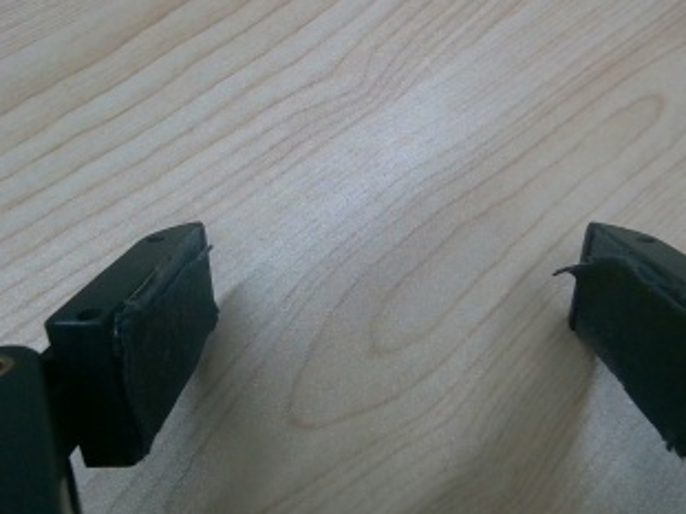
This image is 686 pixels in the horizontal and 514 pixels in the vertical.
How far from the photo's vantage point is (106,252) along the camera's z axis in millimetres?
113

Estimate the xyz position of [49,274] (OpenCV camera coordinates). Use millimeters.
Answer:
(-67, 4, 110)

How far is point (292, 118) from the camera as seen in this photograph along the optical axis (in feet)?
0.417

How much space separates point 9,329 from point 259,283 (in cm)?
5.5

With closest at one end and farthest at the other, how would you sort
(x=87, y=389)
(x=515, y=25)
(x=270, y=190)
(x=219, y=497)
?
1. (x=87, y=389)
2. (x=219, y=497)
3. (x=270, y=190)
4. (x=515, y=25)

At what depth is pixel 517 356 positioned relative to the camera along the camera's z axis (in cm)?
9.9

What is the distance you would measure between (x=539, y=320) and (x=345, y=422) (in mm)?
47

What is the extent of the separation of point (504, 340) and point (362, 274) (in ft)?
0.111

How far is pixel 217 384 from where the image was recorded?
99 millimetres

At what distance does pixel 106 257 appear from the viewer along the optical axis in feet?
0.368

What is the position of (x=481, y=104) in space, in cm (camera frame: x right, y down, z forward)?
(3.8, -4.1, 12.8)

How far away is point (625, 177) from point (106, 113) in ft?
0.442

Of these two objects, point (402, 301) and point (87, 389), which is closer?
point (87, 389)

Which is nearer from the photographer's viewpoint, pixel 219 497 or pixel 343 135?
pixel 219 497

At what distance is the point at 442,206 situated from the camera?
11.5 cm

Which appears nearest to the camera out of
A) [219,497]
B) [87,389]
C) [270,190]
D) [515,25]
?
[87,389]

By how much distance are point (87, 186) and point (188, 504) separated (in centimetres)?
7.8

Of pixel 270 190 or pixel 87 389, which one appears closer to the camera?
pixel 87 389

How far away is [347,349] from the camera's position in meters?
0.101

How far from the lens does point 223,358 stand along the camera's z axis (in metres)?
0.101

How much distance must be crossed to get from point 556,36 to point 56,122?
0.467ft

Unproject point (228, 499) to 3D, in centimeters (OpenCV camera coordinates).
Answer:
(-2.2, 4.6, 9.1)

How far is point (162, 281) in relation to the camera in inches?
2.91
